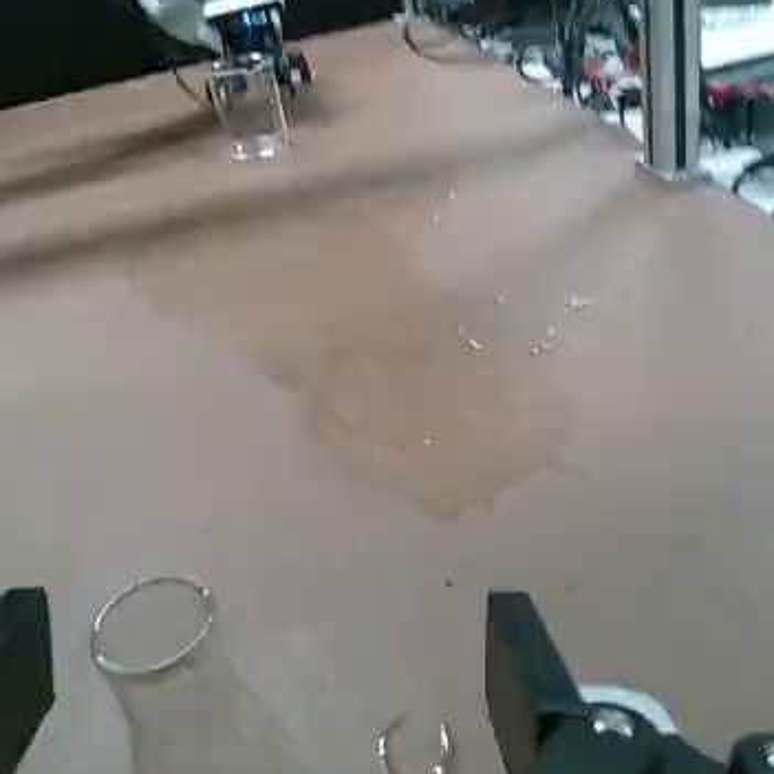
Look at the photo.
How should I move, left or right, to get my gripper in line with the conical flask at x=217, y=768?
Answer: I'm going with left.
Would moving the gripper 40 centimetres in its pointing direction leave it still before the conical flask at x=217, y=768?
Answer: No.
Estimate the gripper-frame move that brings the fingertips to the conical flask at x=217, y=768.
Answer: The gripper should go 3.5 centimetres left, 15.8 centimetres down and 17.9 centimetres forward.
